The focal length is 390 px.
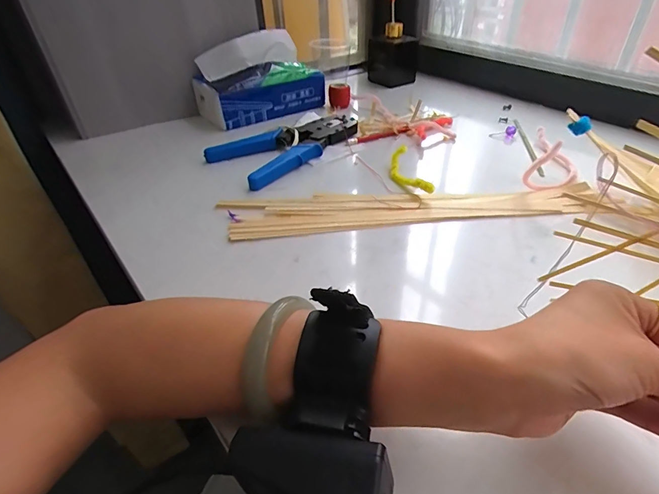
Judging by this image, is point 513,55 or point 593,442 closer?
point 593,442

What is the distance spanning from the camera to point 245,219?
1.231 ft

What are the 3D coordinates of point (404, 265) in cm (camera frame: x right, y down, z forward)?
(19.4, 4.8, 96.9)

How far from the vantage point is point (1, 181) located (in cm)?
58.9

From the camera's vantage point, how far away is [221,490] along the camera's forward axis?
1.785 ft

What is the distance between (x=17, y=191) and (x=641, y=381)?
0.77m

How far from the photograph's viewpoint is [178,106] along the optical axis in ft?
2.11

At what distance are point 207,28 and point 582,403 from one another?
642 millimetres

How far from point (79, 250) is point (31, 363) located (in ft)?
2.31

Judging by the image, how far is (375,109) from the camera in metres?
0.58

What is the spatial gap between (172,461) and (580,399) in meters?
1.12

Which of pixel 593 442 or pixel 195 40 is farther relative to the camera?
pixel 195 40

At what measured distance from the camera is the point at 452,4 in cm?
81.0

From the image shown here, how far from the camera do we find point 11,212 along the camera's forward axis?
675mm

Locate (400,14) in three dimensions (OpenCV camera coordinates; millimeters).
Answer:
(143, -462, 753)

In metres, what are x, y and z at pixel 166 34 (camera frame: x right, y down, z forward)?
(-0.215, -0.284, 0.535)

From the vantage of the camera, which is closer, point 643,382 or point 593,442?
point 643,382

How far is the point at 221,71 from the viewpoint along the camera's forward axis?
55.8cm

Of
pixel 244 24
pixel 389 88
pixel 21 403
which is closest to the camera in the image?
pixel 21 403

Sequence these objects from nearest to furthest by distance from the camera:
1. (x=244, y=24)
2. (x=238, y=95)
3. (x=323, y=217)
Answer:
(x=323, y=217), (x=238, y=95), (x=244, y=24)

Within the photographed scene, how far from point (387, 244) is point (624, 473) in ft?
2.53

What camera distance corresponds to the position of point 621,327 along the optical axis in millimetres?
158

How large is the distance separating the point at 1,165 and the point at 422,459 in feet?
2.08
